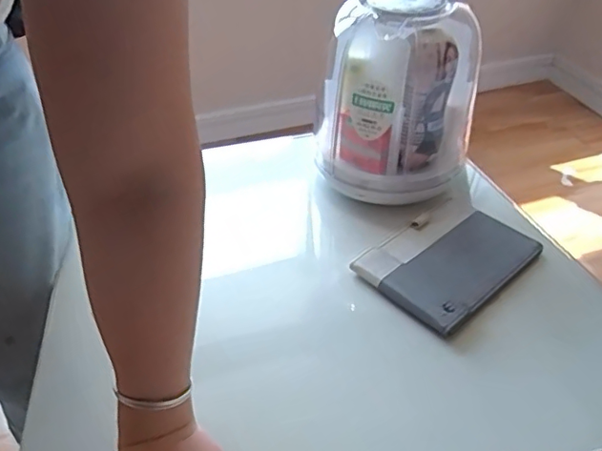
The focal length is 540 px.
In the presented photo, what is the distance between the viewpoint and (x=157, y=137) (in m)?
0.303

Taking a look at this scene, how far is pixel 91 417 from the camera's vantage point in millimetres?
826

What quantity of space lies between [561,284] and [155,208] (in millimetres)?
447

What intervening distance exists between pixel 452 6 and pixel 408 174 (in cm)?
18.0

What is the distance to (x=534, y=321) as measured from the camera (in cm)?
58.2

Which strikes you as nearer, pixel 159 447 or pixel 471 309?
pixel 159 447

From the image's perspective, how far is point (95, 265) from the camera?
350 mm

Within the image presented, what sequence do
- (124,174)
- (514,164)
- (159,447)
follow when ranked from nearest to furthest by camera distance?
1. (124,174)
2. (159,447)
3. (514,164)

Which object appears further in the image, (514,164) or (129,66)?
(514,164)

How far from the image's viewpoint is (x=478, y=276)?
0.581 meters

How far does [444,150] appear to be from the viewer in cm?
65.8

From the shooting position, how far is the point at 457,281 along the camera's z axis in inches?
22.40

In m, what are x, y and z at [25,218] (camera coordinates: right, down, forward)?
(-0.278, -0.007, 0.538)

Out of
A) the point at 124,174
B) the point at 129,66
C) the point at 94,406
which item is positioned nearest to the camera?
the point at 129,66

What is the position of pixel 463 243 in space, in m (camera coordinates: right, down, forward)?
(0.184, 0.021, 0.621)

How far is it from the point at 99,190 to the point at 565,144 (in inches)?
60.52

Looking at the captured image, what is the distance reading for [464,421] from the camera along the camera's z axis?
665mm

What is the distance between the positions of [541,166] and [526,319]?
1.068 metres

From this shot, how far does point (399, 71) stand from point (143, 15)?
1.160 feet

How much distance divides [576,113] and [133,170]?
1.676 metres

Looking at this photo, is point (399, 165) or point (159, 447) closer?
point (159, 447)

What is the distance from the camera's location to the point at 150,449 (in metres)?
0.388

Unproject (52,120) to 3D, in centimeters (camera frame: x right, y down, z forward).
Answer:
(-14.0, -5.9, 30.4)
